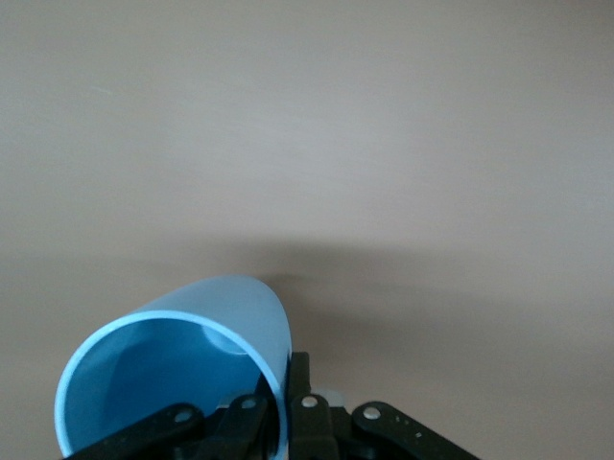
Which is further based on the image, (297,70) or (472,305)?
(472,305)

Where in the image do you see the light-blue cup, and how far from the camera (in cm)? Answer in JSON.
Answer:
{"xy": [182, 369], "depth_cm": 18.6}

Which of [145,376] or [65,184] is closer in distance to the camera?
[145,376]

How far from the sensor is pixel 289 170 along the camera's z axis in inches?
11.17

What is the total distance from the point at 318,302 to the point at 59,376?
0.220m

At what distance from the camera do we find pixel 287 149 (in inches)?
11.09

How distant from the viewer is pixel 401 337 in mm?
299

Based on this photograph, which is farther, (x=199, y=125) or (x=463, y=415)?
(x=463, y=415)

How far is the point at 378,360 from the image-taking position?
0.302 metres

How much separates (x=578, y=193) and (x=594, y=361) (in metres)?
0.141

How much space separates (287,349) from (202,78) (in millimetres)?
211

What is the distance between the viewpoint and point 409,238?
0.288m

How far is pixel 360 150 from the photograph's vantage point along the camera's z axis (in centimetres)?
28.0

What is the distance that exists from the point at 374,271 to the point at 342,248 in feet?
0.104

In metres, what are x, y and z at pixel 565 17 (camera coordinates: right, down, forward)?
(0.185, -0.157, 0.268)

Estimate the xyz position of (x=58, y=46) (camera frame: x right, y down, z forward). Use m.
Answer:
(-0.184, -0.137, 0.269)

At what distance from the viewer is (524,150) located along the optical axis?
281mm

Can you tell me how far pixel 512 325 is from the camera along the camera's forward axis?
0.983ft
